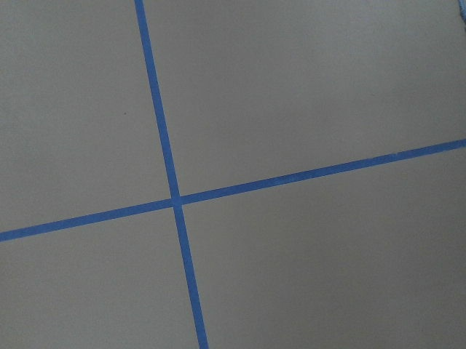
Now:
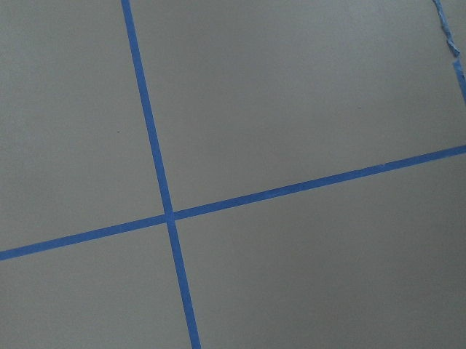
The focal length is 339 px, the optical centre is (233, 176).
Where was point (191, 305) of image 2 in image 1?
[196, 292]
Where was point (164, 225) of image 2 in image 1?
[171, 209]
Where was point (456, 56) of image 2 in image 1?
out of view
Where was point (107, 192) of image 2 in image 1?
[112, 174]
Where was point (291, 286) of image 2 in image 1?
[299, 274]
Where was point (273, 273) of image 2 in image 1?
[281, 261]
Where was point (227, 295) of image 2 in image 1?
[233, 282]
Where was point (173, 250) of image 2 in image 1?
[179, 235]
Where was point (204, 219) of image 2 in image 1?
[211, 204]
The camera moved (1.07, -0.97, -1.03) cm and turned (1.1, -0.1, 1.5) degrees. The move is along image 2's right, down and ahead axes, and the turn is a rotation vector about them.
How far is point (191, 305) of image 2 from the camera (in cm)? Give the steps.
Match in image 1: (196, 292)
Lens distortion: small
Corrected for the turn = (196, 292) rotated by (-1.1, 0.1, -1.5) degrees = (200, 300)
Shift in x = 200 - 191 = 9 px, too small to triangulate
Depth by eye ≈ 38.4 cm
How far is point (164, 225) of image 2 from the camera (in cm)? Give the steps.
Match in image 1: (171, 209)
Lens distortion: small
Corrected for the turn = (171, 209) rotated by (-1.1, 0.1, -1.5) degrees = (172, 217)
Shift in x = 172 - 164 = 8 px, too small to triangulate
Depth by eye ≈ 39.4 cm
